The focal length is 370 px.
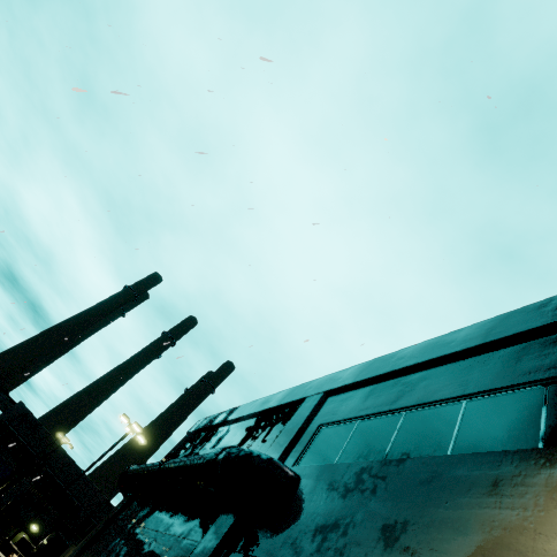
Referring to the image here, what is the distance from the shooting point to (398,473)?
21.1 feet

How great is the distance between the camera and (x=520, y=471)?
483cm

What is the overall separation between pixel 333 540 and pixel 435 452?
7.69 feet

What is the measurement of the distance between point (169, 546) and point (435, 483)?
27.5 ft

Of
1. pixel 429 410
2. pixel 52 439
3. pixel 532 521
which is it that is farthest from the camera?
pixel 52 439

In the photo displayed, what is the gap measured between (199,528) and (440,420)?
7.25 metres

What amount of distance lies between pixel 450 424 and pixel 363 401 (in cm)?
317

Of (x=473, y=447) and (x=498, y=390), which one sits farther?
(x=498, y=390)

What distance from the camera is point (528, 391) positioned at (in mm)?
6150

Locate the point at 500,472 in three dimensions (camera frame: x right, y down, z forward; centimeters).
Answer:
(316, 278, 504)

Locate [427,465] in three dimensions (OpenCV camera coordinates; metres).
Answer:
(2.57, 3.23, 6.12)

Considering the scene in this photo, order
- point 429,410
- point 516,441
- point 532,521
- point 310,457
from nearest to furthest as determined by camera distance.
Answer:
point 532,521 < point 516,441 < point 429,410 < point 310,457

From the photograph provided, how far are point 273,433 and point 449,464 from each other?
24.2 feet

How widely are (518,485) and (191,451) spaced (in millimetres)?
15227

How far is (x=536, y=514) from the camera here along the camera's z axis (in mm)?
4202

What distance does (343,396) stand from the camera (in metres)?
10.9

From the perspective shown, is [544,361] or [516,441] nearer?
[516,441]

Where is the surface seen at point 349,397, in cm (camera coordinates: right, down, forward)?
(208, 351, 1054)

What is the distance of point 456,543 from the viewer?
180 inches

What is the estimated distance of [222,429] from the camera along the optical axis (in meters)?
16.8

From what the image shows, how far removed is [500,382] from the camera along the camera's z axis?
21.8 feet

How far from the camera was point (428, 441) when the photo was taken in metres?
6.82

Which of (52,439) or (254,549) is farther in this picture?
(52,439)
